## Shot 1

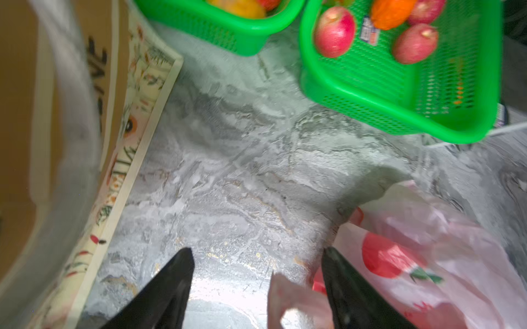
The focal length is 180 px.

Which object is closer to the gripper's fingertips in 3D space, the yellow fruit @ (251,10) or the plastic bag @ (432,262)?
the plastic bag

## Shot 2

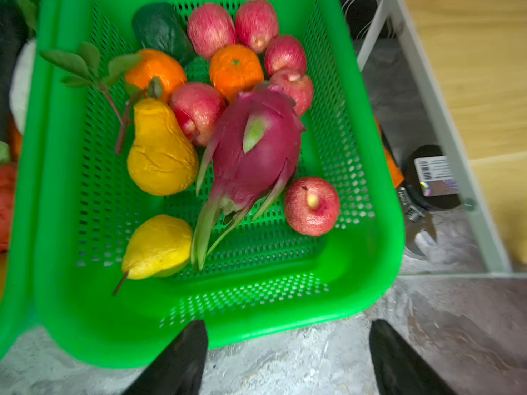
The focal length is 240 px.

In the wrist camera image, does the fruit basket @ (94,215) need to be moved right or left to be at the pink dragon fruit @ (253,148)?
right

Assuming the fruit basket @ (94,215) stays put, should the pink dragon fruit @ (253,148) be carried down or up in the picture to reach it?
down

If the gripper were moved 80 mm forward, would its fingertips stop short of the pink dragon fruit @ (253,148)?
yes

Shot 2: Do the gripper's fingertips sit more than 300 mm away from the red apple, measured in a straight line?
no

